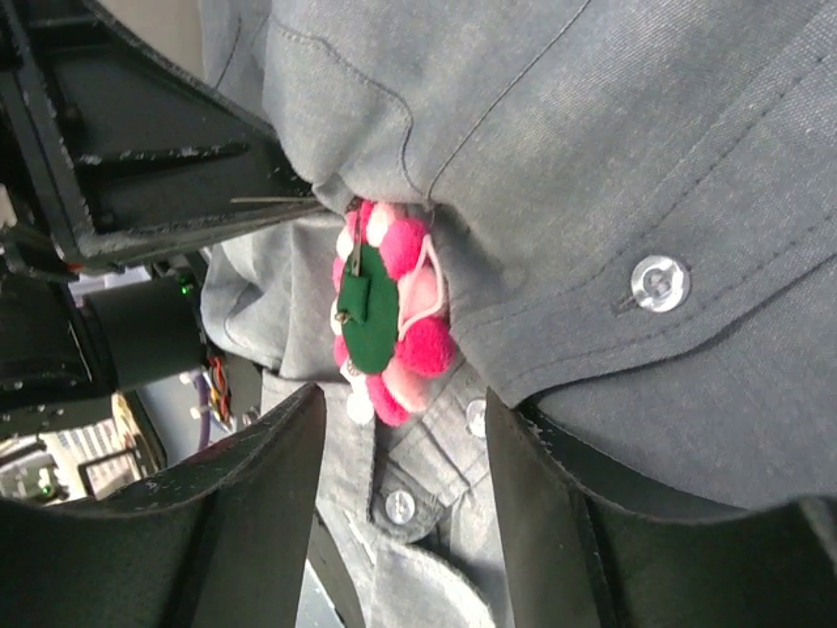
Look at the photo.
### In the camera's image, would moving the brooch at 389,314 straight to the right head it toward the pale button at 658,283?
Yes.

### If the brooch at 389,314 and the pale button at 658,283 were swept leftward together in the camera's view, which of the pale button at 658,283 or the brooch at 389,314 would be at the back, liable to be bumped from behind?
The pale button.

